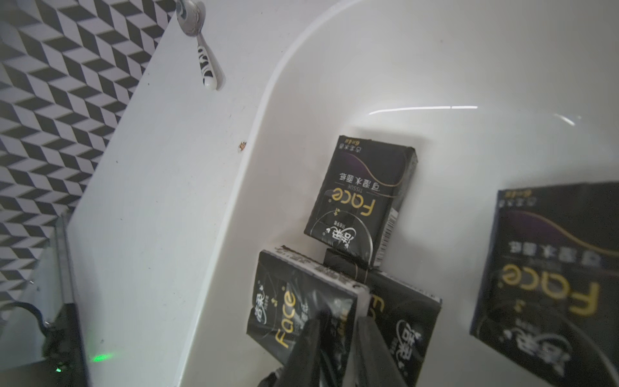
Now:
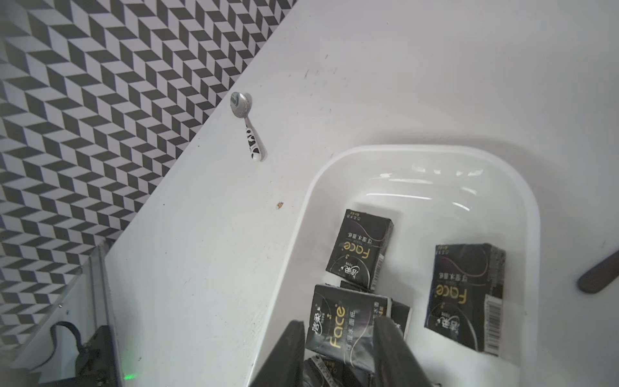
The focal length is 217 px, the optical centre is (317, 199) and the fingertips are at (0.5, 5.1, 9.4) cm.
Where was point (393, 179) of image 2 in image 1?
[420, 77]
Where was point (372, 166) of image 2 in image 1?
[375, 54]
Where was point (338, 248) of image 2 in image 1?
[324, 198]
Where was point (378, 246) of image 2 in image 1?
[389, 195]
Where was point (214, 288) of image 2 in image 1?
[171, 260]
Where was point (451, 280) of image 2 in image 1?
[546, 258]
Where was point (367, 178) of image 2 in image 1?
[373, 82]
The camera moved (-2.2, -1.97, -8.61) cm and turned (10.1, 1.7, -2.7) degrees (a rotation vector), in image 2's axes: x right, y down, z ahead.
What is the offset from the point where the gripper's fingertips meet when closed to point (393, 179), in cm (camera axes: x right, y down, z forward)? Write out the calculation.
Match in image 1: (420, 77)
Lens distortion: small
Corrected for the turn = (420, 77) rotated by (-10.1, -1.7, 2.7) degrees = (409, 129)
Disparity in y = 129 - 179 = -50 px
Pixels from centre = 129 - 199 = -70 px
Depth = (focal length * move down - pixels from centre * move ahead) / disparity = (217 * (-1.97) - (-70) * (-8.61)) / (-50) = (-427.49 - 602.7) / (-50) = -1030.19 / (-50) = 20.6 cm
Right of the camera = (x - centre x) * depth / focal length = (393 - 317) * 20.6 / 217 = 7.2 cm
Down from the camera = (y - centre y) * depth / focal length = (179 - 199) * 20.6 / 217 = -1.9 cm
From the fingertips = (right, down, depth) - fingertips = (7.2, -1.9, 20.6) - (0.5, 5.1, 9.4) = (6.7, -7.0, 11.2) cm
Between the fingers? no
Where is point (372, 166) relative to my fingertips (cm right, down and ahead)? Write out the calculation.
Match in image 1: (375, 54)
Lens distortion: small
Corrected for the turn = (375, 54) rotated by (-10.1, -1.7, 2.7) degrees = (368, 107)
Disparity in y = 107 - 166 = -59 px
Pixels from centre = 107 - 199 = -92 px
Depth = (focal length * move down - pixels from centre * move ahead) / disparity = (217 * (-1.97) - (-92) * (-8.61)) / (-59) = (-427.49 - 792.12) / (-59) = -1219.61 / (-59) = 20.7 cm
Right of the camera ~ 5.3 cm
Down from the camera ~ -2.9 cm
From the fingertips = (right, down, depth) - fingertips = (5.3, -2.9, 20.7) - (0.5, 5.1, 9.4) = (4.8, -8.0, 11.3) cm
Between the fingers? no
